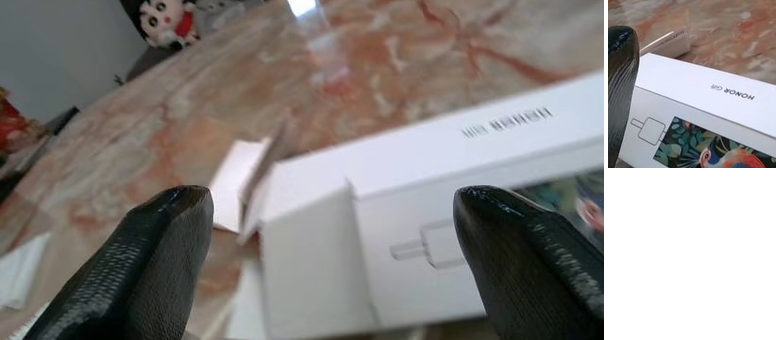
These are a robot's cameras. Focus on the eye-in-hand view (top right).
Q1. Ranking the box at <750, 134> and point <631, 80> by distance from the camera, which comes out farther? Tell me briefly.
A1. The box at <750, 134> lies farther out.

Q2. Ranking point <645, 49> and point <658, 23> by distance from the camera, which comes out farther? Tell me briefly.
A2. Point <658, 23> lies farther out.

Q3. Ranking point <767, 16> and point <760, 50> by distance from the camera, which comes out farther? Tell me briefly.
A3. Point <767, 16> lies farther out.

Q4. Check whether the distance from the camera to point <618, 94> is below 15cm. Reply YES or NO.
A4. YES

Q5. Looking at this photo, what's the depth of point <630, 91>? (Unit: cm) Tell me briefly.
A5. 9.3cm or so.

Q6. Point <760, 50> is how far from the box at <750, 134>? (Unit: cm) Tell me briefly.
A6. ~18.0cm

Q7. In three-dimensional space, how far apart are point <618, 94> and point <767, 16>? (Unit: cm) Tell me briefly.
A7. ~38.8cm

